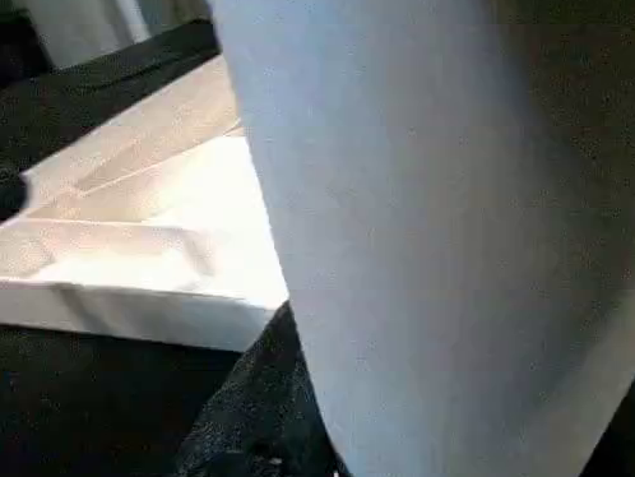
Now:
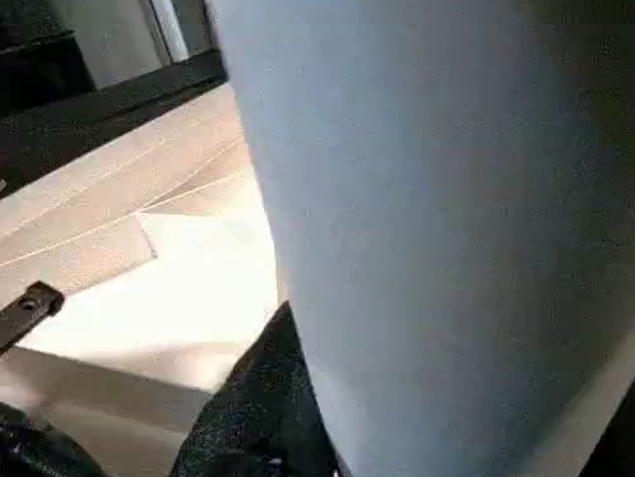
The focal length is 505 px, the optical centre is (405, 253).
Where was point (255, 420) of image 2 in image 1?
on the gripper
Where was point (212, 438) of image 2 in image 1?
on the gripper
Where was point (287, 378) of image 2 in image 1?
on the gripper
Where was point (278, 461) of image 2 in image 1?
on the gripper
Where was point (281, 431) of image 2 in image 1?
on the gripper
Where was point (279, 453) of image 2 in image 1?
on the gripper
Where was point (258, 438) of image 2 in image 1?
on the gripper
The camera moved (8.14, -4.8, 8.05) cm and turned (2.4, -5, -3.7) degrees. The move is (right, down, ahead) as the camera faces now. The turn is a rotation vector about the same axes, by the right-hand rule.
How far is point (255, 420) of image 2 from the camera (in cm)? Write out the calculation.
Same point in image 1: it moves with the camera, so can't triangulate
Depth: about 7.3 cm
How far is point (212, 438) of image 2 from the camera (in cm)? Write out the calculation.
Same point in image 1: it moves with the camera, so can't triangulate
Depth: about 7.0 cm
